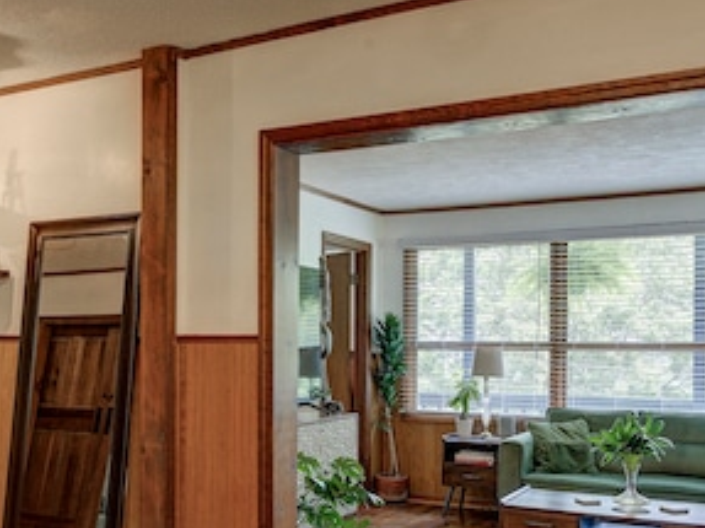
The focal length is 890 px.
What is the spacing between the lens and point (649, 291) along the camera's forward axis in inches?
291

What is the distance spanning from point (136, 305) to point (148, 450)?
70cm

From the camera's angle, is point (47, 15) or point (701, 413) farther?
point (701, 413)

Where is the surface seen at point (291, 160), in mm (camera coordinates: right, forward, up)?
(-291, 4110, 461)

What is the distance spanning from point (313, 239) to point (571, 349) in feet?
7.60

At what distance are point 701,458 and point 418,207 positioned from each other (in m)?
3.01

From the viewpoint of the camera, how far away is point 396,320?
7.82 m

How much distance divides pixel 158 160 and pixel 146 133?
154mm

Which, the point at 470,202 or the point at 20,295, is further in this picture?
the point at 470,202

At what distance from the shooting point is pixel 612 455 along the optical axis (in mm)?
5442

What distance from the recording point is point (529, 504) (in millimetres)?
5284

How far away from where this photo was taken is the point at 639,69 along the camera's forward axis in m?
3.38

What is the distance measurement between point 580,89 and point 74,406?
2656 millimetres

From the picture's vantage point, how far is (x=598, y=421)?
23.0ft

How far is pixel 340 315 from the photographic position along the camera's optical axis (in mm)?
7886

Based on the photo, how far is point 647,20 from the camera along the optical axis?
340 centimetres

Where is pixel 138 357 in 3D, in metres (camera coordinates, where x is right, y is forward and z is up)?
(-1.01, 4.08, -0.44)

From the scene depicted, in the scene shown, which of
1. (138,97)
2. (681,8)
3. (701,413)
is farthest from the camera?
(701,413)

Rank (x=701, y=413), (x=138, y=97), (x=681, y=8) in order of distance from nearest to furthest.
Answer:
(x=681, y=8), (x=138, y=97), (x=701, y=413)

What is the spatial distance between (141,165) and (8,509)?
186 cm

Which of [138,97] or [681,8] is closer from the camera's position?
[681,8]

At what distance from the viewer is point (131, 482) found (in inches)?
159

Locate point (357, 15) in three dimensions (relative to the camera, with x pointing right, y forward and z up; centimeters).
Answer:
(0, 384, 101)
